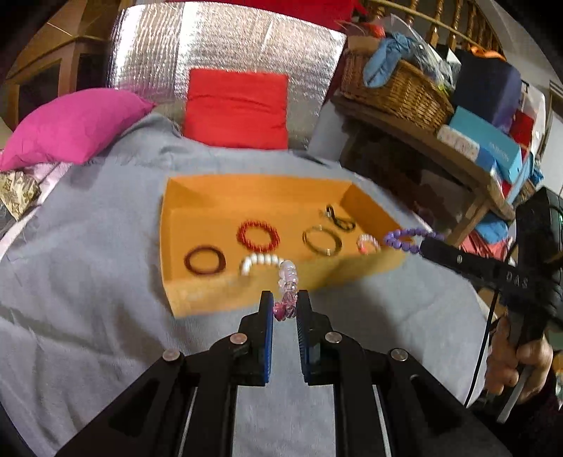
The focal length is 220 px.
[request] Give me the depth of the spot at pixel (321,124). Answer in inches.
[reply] Roughly 38.0 in.
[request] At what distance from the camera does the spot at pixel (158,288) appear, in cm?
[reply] Roughly 21.9 cm.
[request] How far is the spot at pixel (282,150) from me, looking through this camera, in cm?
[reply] Roughly 75.2 cm.
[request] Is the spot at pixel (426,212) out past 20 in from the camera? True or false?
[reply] True.
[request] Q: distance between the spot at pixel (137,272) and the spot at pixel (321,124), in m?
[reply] Roughly 1.049 m.
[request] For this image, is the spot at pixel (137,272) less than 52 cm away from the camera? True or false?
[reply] True.
